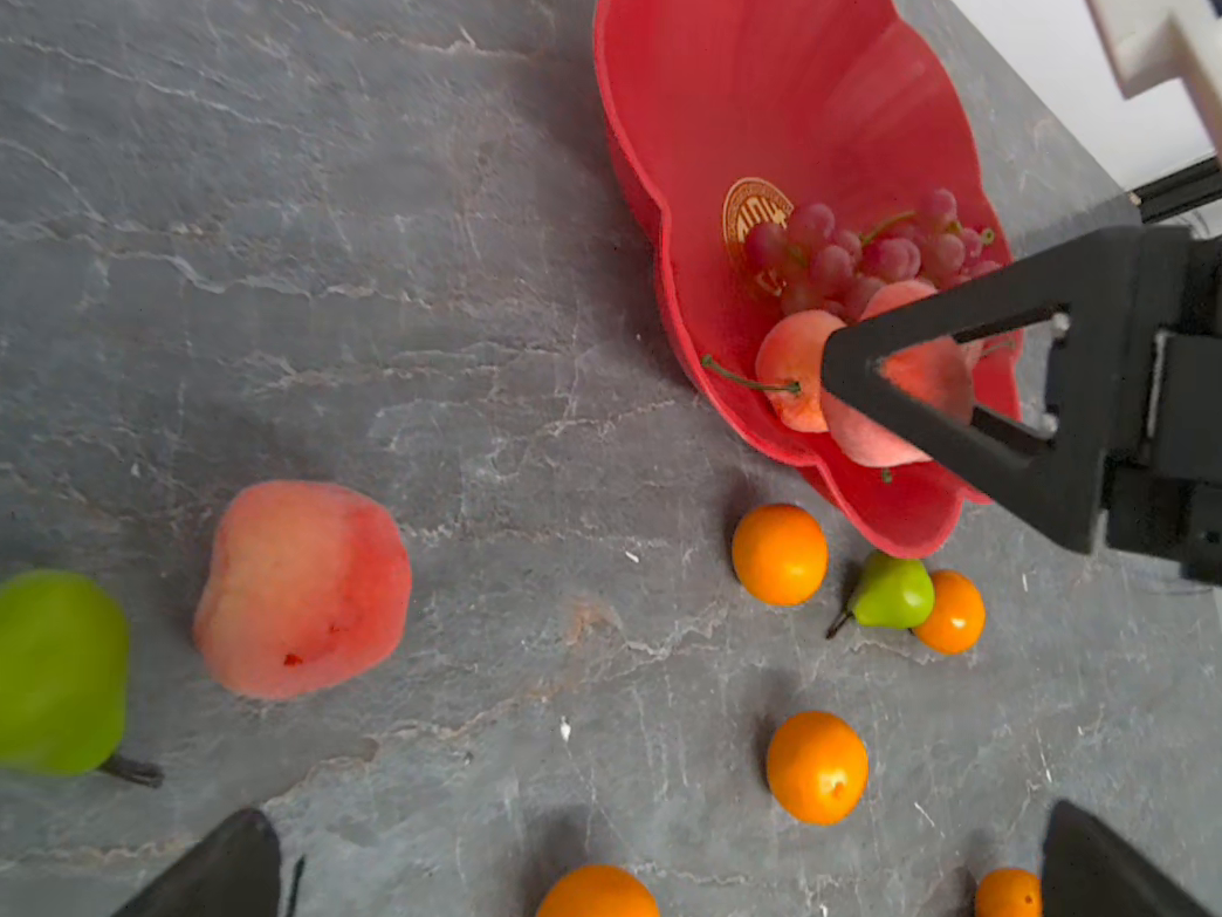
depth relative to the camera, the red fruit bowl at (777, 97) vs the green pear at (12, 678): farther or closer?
farther
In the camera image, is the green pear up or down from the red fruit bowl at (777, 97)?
down
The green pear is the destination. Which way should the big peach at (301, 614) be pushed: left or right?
left
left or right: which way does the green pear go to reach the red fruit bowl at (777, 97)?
right
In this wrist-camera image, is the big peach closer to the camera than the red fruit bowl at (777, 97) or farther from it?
closer
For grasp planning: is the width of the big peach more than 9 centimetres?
no
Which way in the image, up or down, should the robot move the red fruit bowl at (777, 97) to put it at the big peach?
down
